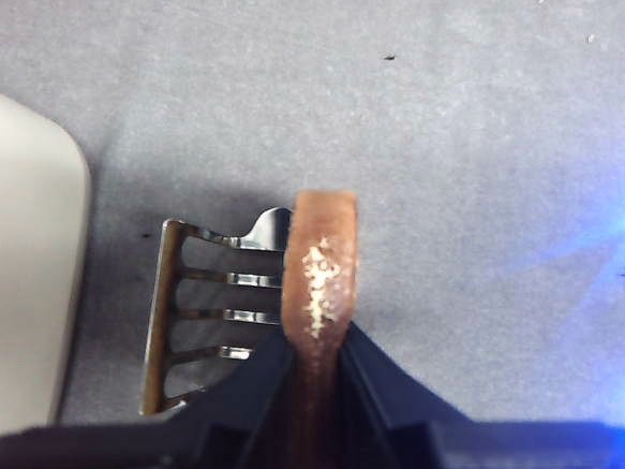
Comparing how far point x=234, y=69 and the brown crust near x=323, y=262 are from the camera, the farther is point x=234, y=69.
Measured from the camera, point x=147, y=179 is 0.29 metres away.
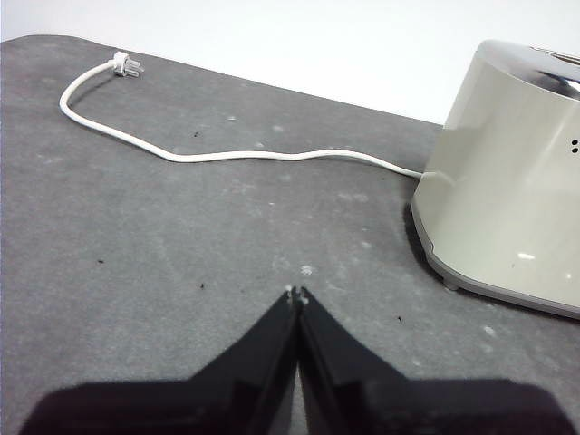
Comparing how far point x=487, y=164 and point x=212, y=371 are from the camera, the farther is point x=487, y=164.
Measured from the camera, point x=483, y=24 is 0.67 metres away.
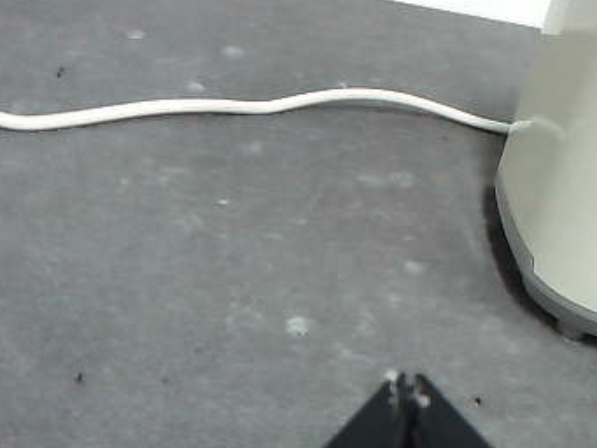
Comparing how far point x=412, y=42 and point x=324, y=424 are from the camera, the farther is point x=412, y=42.
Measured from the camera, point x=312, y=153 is 0.47 metres away.
